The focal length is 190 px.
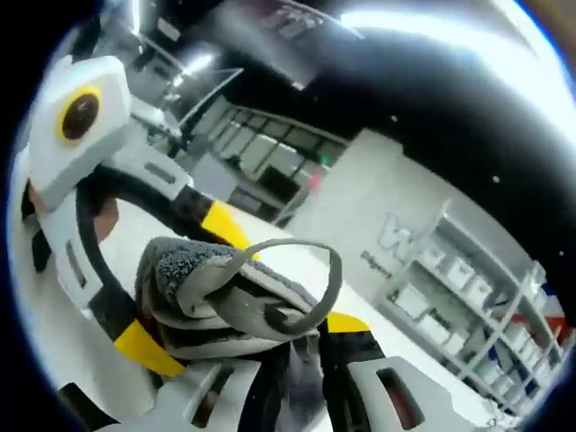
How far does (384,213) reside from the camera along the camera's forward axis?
8.207 feet

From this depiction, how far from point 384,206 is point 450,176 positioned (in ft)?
3.89

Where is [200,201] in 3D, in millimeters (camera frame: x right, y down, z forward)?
(-64, -14, 108)

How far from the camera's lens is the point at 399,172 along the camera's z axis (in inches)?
99.49

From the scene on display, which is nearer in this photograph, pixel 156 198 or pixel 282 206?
pixel 156 198

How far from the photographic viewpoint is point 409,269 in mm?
2187

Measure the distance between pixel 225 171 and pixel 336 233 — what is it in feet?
5.36

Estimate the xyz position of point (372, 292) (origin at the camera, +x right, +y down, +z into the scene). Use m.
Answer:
(0.952, 0.927, 2.304)

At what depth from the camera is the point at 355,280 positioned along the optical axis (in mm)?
2448

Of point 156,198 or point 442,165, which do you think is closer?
point 156,198

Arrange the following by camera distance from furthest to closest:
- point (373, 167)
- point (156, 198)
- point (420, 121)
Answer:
point (373, 167)
point (420, 121)
point (156, 198)

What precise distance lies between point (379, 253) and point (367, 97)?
2261mm

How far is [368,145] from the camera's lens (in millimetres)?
2607

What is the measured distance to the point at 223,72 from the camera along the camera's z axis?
0.39 m

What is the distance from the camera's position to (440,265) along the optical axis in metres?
1.70

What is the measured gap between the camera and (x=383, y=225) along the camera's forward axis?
2471 millimetres

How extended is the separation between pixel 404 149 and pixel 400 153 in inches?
6.82
